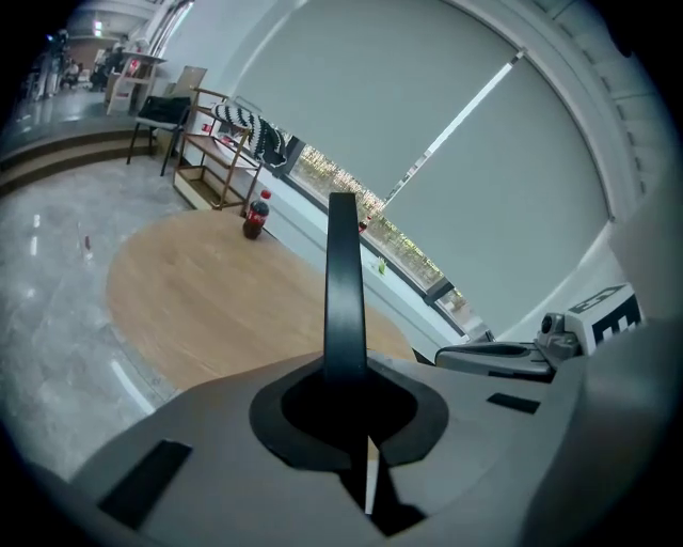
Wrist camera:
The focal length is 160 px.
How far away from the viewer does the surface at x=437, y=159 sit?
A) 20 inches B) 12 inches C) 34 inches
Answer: C)
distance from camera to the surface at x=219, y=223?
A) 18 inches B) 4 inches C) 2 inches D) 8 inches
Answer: A)
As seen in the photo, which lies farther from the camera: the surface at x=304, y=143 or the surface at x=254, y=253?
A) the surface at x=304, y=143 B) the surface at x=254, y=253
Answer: A)
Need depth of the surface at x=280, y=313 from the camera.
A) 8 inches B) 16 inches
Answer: B)
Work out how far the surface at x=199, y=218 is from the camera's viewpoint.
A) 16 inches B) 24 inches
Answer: A)
